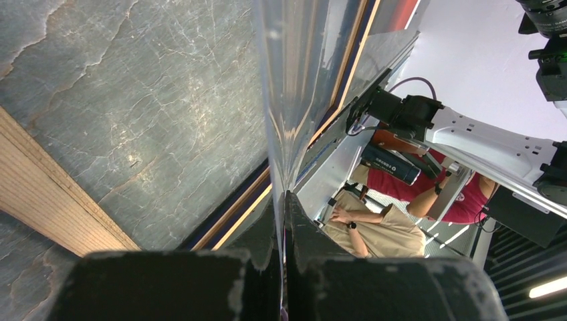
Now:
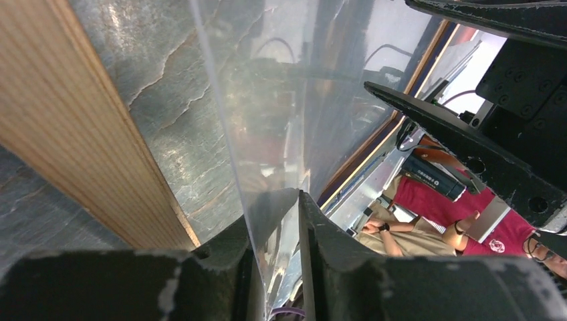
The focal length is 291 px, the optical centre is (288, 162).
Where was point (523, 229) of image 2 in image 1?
[474, 205]
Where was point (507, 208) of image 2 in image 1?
[459, 188]
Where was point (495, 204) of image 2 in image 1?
[449, 185]
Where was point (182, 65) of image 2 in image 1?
[68, 27]
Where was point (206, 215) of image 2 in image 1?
[132, 194]
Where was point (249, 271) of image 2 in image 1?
on the gripper
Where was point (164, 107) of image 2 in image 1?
[56, 69]
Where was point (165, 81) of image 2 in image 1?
[51, 41]
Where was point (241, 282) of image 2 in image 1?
on the gripper
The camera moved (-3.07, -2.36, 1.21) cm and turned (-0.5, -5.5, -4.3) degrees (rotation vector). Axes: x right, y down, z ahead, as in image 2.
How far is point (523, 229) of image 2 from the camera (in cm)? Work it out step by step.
Same point in image 1: (474, 205)
Lens distortion: small
Without the rotation = (474, 205) rotated by (0.5, 5.5, 4.3) degrees = (512, 221)
Shift in x = 512 - 523 = -11 px
Pixels from centre = 512 - 288 = 224 px
Depth = (focal length * move right - pixels from centre * move ahead) / shift = (291 * (-3.07) - 224 * 1.21) / (-11) = (-893.37 - 271.04) / (-11) = -1164.41 / (-11) = 105.9 cm
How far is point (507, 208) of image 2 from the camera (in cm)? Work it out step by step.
Same point in image 1: (459, 188)
Lens distortion: small
Without the rotation = (459, 188) rotated by (0.5, 5.5, 4.3) degrees = (496, 202)
Shift in x = 496 - 507 = -11 px
Pixels from centre = 496 - 288 = 208 px
Depth = (focal length * move right - pixels from centre * move ahead) / shift = (291 * (-3.07) - 208 * 1.21) / (-11) = (-893.37 - 251.68) / (-11) = -1145.05 / (-11) = 104.1 cm
